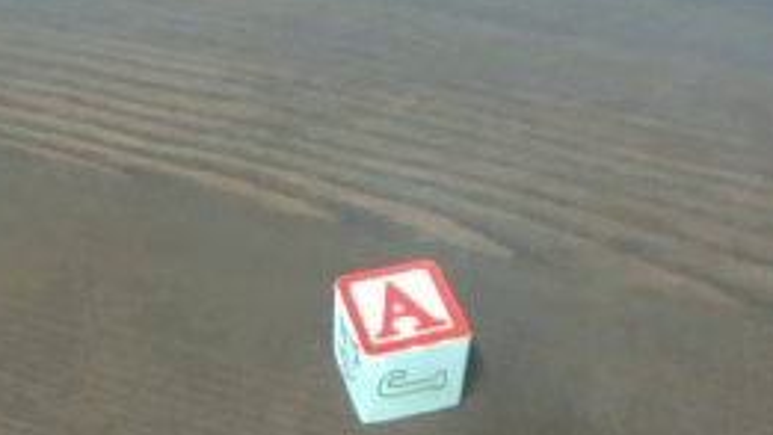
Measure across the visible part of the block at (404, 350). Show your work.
Physical size ≈ 4.1 cm
Edge pixels: (388, 266), (416, 411)
Size in the image = √((416 - 388)² + (411 - 266)²) = 148 px
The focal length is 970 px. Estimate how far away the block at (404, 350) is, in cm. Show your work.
Depth = focal length · physical size / size in the image = 970 · 4.1 / 148 = 26.9 cm
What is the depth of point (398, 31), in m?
0.403
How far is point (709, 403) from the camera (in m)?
0.276
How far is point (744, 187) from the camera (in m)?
0.340
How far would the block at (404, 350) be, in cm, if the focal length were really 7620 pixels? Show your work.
Depth = focal length · physical size / size in the image = 7620 · 4.1 / 148 = 211.1 cm
